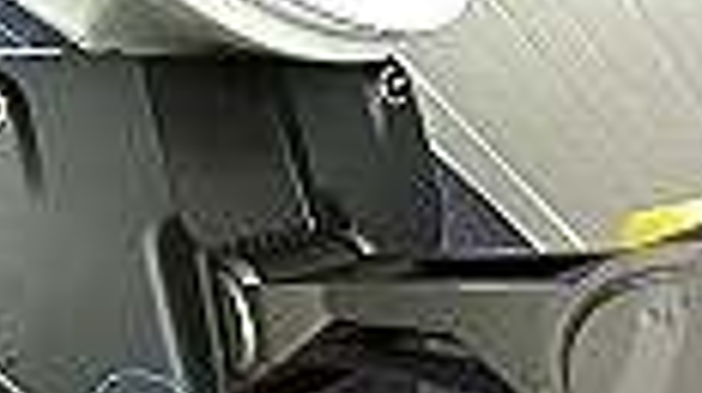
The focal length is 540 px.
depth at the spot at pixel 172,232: 0.542 m
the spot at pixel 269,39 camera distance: 0.529 m
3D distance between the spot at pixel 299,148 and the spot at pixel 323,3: 0.242 m
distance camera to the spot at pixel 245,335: 0.496 m
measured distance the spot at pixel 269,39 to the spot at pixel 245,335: 0.286 m
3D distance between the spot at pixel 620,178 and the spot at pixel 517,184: 0.212 m
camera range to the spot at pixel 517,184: 1.311 m
